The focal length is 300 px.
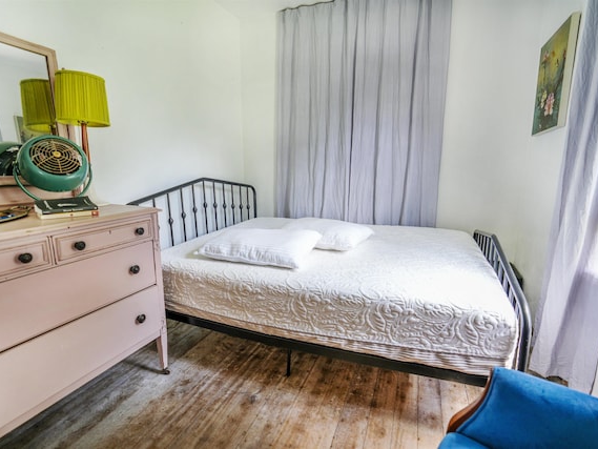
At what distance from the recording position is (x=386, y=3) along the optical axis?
2488 millimetres

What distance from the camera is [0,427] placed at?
1.03 meters

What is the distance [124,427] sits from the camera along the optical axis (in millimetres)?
1348

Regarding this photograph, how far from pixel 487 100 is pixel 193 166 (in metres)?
2.49

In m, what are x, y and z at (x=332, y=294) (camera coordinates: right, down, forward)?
(0.15, 0.32, 1.34)

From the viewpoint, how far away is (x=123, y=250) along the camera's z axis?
1.39 m

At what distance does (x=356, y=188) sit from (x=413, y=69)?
1087mm

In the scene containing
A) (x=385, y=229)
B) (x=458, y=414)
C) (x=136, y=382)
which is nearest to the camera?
(x=458, y=414)

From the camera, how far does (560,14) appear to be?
1880mm

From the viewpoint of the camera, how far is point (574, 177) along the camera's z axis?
1410mm

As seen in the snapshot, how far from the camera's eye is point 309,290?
1.38 meters

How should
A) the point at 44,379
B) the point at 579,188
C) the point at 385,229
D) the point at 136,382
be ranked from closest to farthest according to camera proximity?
the point at 44,379, the point at 579,188, the point at 136,382, the point at 385,229

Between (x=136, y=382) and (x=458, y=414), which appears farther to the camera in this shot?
(x=136, y=382)

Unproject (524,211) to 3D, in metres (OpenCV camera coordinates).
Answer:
(1.65, -0.09, 2.19)

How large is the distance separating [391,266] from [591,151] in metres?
1.00

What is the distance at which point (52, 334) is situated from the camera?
1.15m

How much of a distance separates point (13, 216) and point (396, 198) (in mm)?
2530

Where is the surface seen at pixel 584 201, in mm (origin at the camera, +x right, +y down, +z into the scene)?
(1274, -103, 1333)

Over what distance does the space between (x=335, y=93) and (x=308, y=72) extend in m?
0.35

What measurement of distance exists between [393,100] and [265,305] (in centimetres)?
207

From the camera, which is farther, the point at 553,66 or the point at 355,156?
the point at 355,156

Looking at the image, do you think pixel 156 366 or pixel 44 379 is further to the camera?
pixel 156 366

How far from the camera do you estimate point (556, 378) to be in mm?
1635
